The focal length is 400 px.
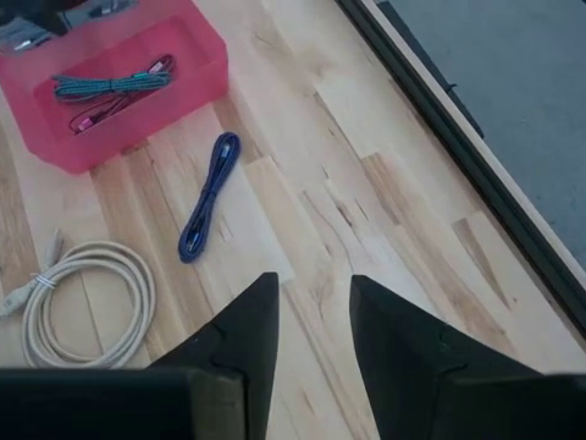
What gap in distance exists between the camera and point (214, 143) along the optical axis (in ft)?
1.631

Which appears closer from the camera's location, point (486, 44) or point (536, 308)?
point (536, 308)

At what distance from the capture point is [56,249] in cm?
45.2

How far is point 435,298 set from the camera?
42.2cm

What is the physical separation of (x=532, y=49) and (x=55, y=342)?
1.910 metres

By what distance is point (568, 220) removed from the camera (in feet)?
4.473

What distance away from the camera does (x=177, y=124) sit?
0.508m

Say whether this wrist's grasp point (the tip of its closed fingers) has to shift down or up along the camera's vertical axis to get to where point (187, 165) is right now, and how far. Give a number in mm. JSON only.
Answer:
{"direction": "up", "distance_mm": 86}

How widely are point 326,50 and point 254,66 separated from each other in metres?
0.100

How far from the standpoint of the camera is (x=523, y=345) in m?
0.402

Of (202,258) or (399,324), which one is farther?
(202,258)

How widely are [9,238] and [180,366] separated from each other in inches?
20.31

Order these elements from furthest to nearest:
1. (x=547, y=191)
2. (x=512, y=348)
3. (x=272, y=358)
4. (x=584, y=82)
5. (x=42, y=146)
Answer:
(x=584, y=82) → (x=547, y=191) → (x=42, y=146) → (x=512, y=348) → (x=272, y=358)

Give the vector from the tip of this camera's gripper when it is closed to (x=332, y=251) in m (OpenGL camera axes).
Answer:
(0.037, -0.016, -0.334)

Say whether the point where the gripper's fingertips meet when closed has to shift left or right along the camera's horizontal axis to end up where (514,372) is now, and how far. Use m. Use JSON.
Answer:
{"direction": "right", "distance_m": 0.027}

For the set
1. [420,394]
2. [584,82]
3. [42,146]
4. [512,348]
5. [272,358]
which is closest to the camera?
[420,394]

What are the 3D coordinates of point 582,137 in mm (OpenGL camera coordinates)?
(1050, 299, -1475)

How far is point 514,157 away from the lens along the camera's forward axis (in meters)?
1.456

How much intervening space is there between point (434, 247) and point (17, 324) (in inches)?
18.42

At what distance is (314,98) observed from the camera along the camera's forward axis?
0.515 meters

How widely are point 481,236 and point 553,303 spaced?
95 millimetres

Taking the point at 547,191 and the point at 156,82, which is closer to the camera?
the point at 156,82

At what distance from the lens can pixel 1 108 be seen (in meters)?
0.528

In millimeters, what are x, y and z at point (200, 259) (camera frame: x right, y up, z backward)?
(-104, -45, -444)

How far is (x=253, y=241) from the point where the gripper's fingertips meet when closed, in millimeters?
345

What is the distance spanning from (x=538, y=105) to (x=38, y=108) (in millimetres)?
1651

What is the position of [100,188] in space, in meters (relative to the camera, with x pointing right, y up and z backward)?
(-0.238, 0.039, -0.480)
